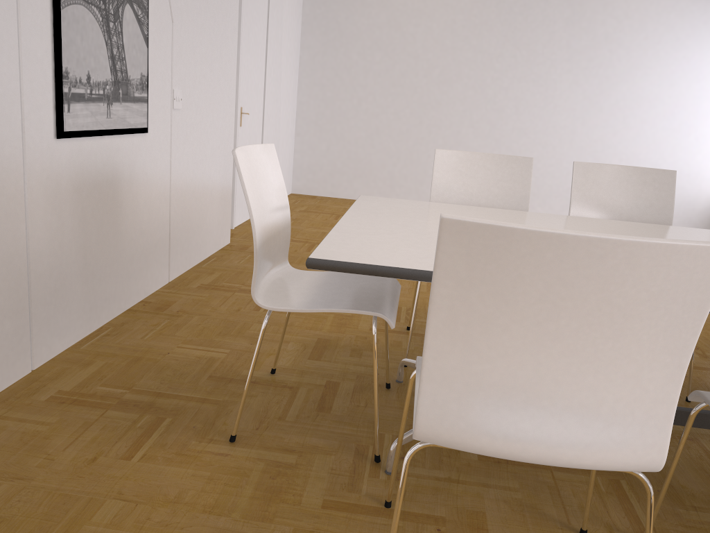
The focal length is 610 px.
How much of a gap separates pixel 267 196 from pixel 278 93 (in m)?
4.55

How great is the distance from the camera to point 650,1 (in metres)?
6.68

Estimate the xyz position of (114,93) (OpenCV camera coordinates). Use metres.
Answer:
(-1.07, -0.71, 2.72)

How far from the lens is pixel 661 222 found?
2884mm

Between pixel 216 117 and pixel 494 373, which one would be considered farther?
pixel 216 117

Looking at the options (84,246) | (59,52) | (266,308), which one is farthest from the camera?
(84,246)

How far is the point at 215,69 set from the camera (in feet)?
13.2

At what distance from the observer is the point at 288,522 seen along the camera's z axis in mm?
1638

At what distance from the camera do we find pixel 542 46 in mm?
6908

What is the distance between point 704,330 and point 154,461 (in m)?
3.15

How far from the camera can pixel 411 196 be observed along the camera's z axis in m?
7.44

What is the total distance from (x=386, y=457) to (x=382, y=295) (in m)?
0.52

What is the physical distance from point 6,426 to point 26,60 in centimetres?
124

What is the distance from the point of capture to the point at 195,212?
3939 millimetres

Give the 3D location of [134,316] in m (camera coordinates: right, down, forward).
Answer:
(-1.08, 0.31, 3.03)

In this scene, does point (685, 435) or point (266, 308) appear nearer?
point (685, 435)

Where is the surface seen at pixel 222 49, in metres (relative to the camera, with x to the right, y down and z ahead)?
(-0.89, -1.36, 4.10)

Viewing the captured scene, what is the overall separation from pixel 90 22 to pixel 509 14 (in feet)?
18.0

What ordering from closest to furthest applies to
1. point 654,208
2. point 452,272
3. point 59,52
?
point 452,272 < point 59,52 < point 654,208

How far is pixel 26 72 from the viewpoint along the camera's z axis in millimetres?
2147

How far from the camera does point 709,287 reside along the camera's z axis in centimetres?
102

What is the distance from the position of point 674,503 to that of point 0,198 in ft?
7.81

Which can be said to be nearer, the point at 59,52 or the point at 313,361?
the point at 59,52
